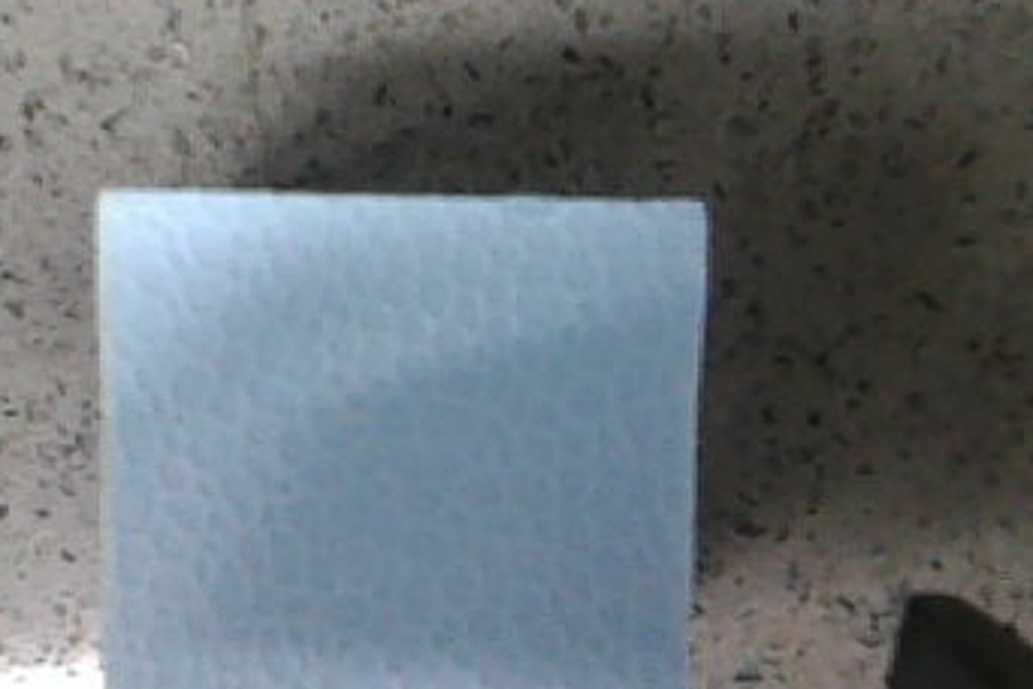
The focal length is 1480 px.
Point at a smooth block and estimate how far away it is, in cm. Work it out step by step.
Location: (406, 415)
Opposite edges: (106, 498), (692, 512)
Apparent size = sqrt((692 - 106)**2 + (512 - 498)**2) = 586 px
Actual size ~ 5.8 cm
Distance = focal length * actual size / apparent size = 1480 * 5.8 / 586 = 14.6 cm
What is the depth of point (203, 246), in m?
0.148
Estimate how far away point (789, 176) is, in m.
0.202
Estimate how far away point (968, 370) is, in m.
0.202
